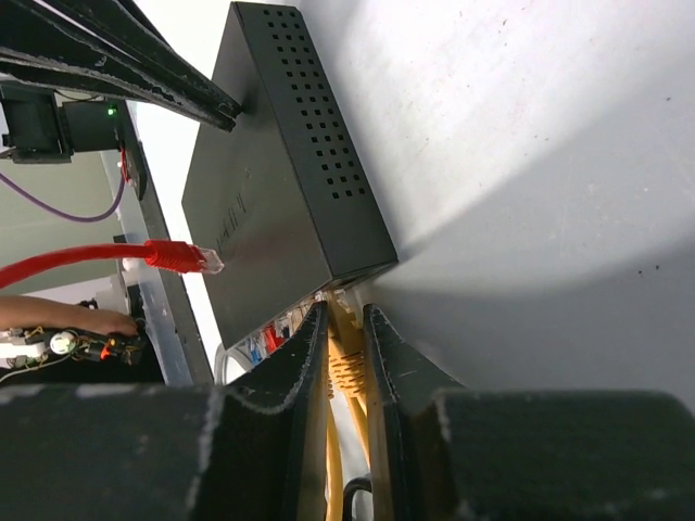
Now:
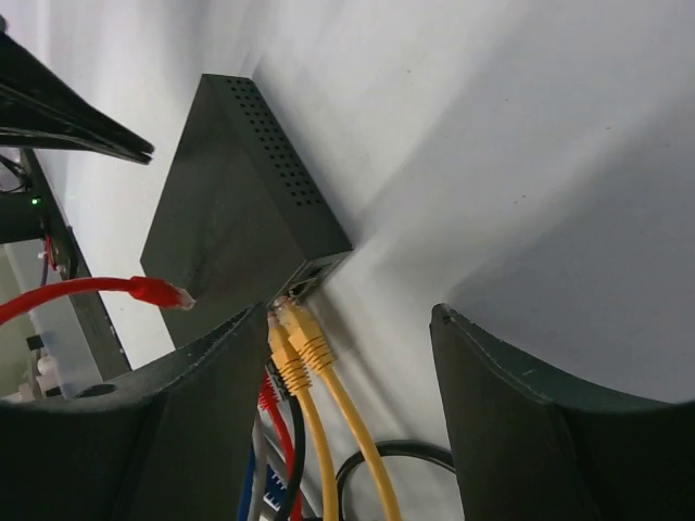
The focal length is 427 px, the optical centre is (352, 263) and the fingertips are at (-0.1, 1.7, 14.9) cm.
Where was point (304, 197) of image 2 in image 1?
[344, 185]
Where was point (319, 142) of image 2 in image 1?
[374, 111]
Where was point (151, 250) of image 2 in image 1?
[188, 194]
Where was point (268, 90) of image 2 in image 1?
[316, 26]
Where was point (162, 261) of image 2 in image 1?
[197, 209]
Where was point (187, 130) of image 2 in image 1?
[217, 73]
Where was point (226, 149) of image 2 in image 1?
[252, 109]
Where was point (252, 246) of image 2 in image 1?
[275, 236]
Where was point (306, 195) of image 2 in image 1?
[347, 183]
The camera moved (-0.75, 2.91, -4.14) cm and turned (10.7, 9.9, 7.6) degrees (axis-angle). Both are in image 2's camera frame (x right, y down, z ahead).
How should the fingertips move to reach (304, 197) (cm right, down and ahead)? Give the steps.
Same point in image 1: (344, 185)
Lens distortion: small
Corrected for the turn = (344, 185) rotated by (-10.7, -9.9, -7.6) degrees = (265, 271)
Shift in y = 271 - 197 = 74 px
Pixels from centre = 271 - 263 = 8 px
Depth = (focal length * move down - pixels from centre * move ahead) / shift = (427 * 2.91 - 8 * (-4.14)) / 74 = (1242.57 - (-33.12)) / 74 = 1275.69 / 74 = 17.2 cm
Right of the camera = (x - centre x) * depth / focal length = (304 - 352) * 17.2 / 427 = -1.9 cm
Down from the camera = (y - centre y) * depth / focal length = (197 - 263) * 17.2 / 427 = -2.7 cm
From the fingertips = (right, down, depth) - fingertips = (-1.9, -2.7, 17.2) - (-0.1, 1.7, 14.9) = (-1.8, -4.4, 2.3) cm
Between the fingers? no
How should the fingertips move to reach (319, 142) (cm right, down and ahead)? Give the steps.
Same point in image 1: (374, 111)
Lens distortion: small
Corrected for the turn = (374, 111) rotated by (-10.7, -9.9, -7.6) degrees = (286, 198)
Shift in y = 198 - 142 = 56 px
Pixels from centre = 198 - 263 = -65 px
Depth = (focal length * move down - pixels from centre * move ahead) / shift = (427 * 2.91 - (-65) * (-4.14)) / 56 = (1242.57 - 269.1) / 56 = 973.47 / 56 = 17.4 cm
Right of the camera = (x - centre x) * depth / focal length = (319 - 352) * 17.4 / 427 = -1.3 cm
Down from the camera = (y - centre y) * depth / focal length = (142 - 263) * 17.4 / 427 = -4.9 cm
From the fingertips = (right, down, depth) - fingertips = (-1.3, -4.9, 17.4) - (-0.1, 1.7, 14.9) = (-1.2, -6.6, 2.5) cm
Between the fingers? no
